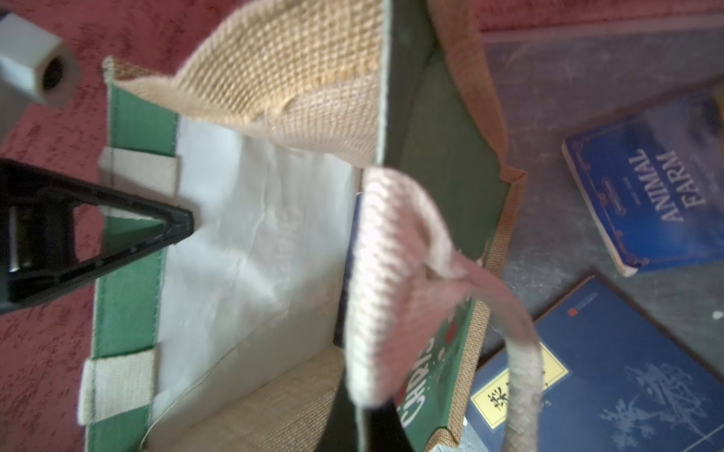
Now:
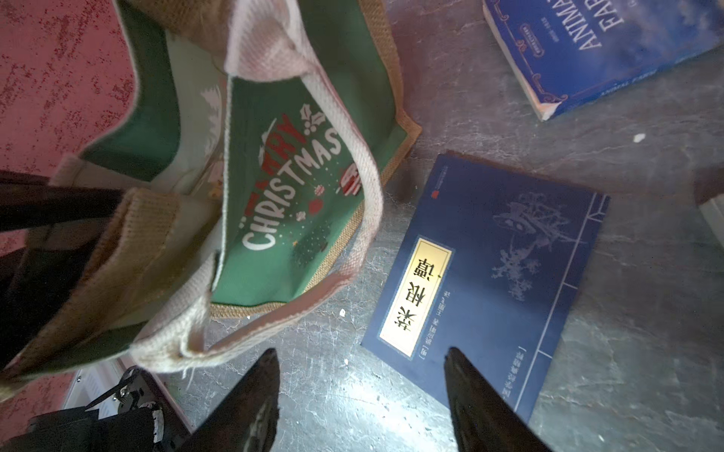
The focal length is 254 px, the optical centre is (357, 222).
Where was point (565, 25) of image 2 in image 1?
[647, 190]
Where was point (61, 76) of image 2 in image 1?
hidden
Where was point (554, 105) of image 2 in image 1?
[636, 268]
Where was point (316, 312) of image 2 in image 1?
hidden
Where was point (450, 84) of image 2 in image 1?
[527, 211]
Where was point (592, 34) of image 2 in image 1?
[674, 207]
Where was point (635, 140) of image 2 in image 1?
[714, 316]
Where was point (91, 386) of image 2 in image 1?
hidden
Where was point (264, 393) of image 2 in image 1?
on the gripper
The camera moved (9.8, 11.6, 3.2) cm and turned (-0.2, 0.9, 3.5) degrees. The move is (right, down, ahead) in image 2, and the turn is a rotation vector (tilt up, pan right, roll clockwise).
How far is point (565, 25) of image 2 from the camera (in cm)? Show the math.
In image 1: (647, 190)
Lens distortion: small, but non-square pixels can throw off triangulation
Depth by eye ≈ 22.5 cm
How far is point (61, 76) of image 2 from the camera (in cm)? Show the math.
In image 1: hidden, so can't triangulate
Depth by eye ≈ 41.0 cm
